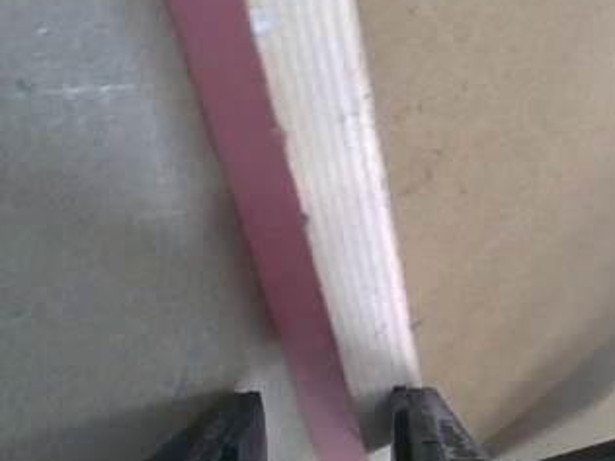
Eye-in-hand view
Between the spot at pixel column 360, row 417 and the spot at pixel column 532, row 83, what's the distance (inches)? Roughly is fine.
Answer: My estimate is 3 inches.
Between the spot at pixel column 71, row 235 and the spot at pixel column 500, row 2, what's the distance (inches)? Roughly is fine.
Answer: My estimate is 3 inches.
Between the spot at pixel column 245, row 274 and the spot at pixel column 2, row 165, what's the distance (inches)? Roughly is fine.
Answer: My estimate is 2 inches.
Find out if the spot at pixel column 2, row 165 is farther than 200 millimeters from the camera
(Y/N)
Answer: N
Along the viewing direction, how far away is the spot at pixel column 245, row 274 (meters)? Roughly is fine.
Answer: I'd estimate 0.14 meters.
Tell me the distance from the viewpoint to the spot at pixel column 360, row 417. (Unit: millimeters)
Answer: I'd say 152 millimeters.
